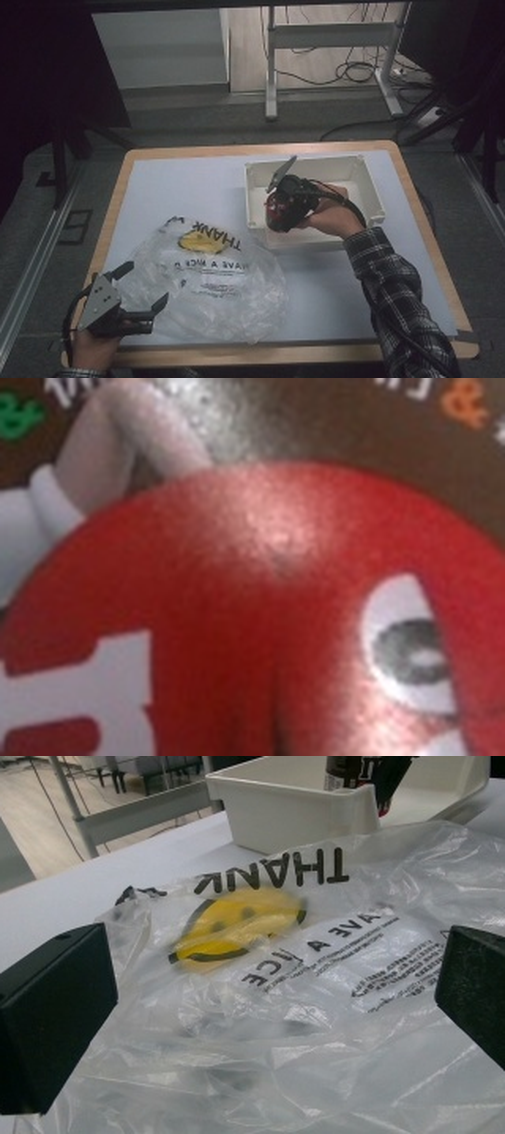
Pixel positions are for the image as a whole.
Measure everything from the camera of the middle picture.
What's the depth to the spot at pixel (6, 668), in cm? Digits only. 4.0
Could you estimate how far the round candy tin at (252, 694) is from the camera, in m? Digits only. 0.042
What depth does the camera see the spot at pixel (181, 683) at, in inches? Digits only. 1.6
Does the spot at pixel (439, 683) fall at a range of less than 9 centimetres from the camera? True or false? True
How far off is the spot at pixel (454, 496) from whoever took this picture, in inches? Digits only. 1.8
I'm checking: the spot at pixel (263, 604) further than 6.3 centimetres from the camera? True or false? False
